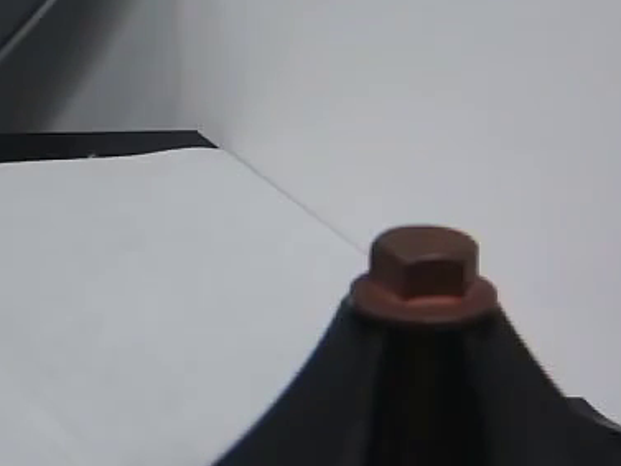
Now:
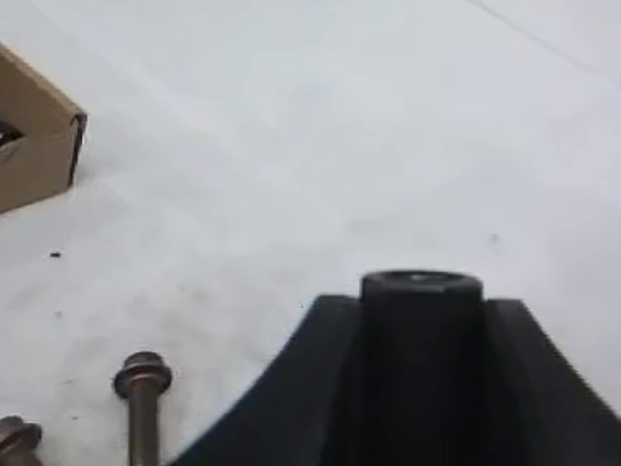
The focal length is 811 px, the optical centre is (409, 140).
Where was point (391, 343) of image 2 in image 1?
moved
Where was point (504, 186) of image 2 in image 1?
hidden
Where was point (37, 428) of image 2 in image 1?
out of view
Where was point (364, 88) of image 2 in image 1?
[170, 311]
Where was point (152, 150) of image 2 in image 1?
out of view
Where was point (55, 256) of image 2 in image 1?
out of view
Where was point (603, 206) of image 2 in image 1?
hidden
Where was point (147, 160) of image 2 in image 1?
out of view
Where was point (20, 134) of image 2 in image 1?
out of view
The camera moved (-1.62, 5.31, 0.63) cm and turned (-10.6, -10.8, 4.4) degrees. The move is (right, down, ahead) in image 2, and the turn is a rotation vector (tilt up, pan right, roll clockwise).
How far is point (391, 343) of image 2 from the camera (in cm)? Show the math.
In image 1: it moved, so can't triangulate
Depth ≈ 10.4 cm
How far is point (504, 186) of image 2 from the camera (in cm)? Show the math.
In image 1: hidden, so can't triangulate
Depth ≈ 49.3 cm
